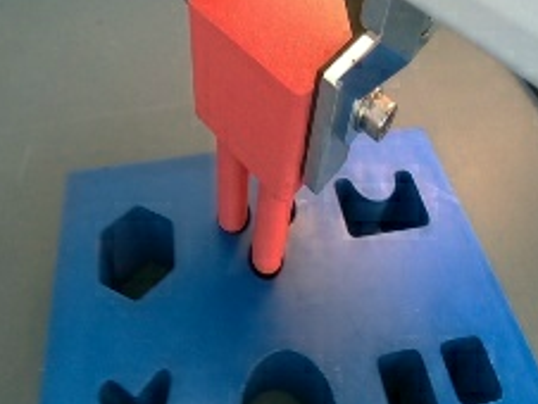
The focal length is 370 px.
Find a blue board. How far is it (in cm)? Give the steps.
Location: (410, 360)
Edges: (53, 308), (508, 308)
Span in the image = 508 - 53 = 455 px
Actual span ~ 22.9 cm
Distance from the camera = focal length * actual span / span in the image = 370 * 22.9 / 455 = 18.6 cm
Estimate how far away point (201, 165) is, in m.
0.226
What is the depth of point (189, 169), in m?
0.224
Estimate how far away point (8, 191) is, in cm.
27.3
